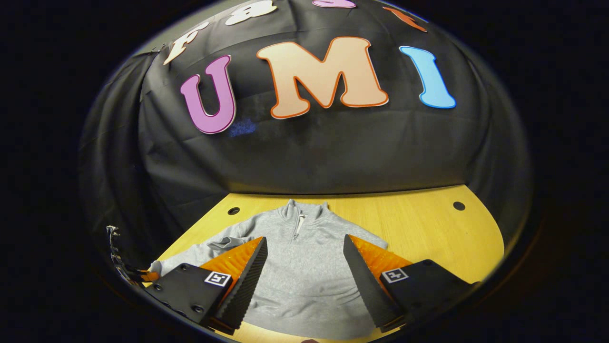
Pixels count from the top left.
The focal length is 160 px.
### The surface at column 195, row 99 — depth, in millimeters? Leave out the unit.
404

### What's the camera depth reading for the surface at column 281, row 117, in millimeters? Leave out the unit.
456

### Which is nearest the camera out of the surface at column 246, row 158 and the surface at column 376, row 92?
surface at column 376, row 92

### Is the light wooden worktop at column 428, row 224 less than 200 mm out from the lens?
no

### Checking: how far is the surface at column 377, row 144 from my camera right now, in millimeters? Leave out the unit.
446

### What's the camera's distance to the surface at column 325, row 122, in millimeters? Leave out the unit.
448

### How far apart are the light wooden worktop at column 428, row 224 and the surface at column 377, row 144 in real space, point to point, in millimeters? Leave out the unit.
334

